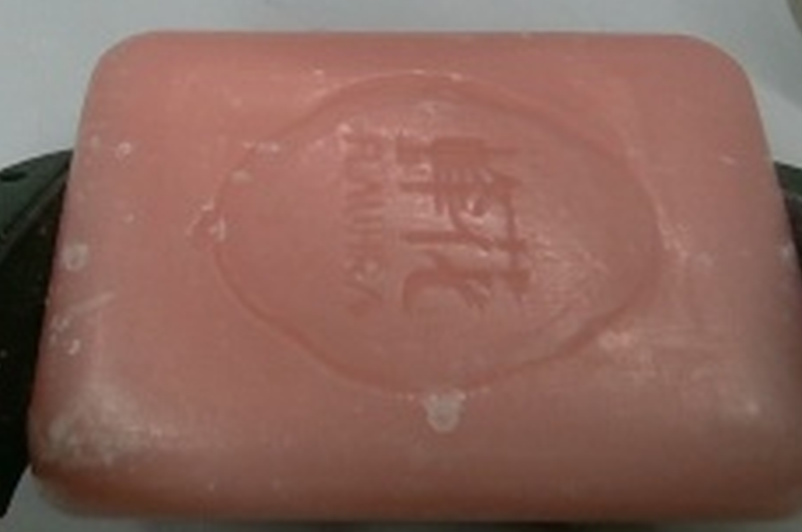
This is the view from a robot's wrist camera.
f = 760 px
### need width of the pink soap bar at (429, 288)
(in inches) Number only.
1.9

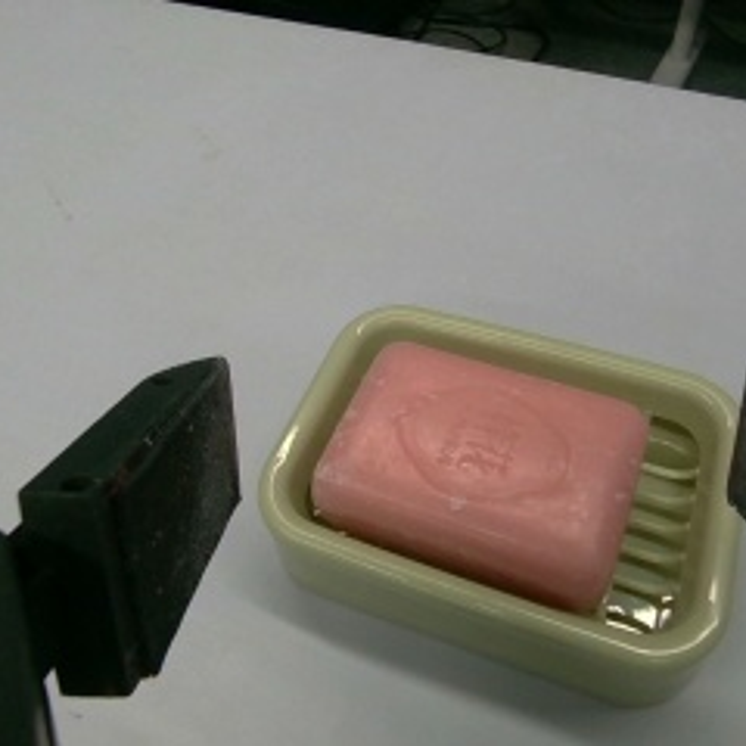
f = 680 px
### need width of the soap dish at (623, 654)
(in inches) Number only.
4.7

